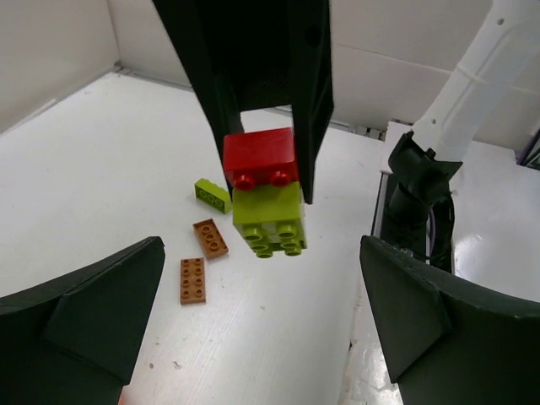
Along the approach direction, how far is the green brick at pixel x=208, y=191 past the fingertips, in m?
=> 0.263 m.
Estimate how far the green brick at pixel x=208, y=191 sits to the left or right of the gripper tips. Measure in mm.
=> 93 mm to the left.
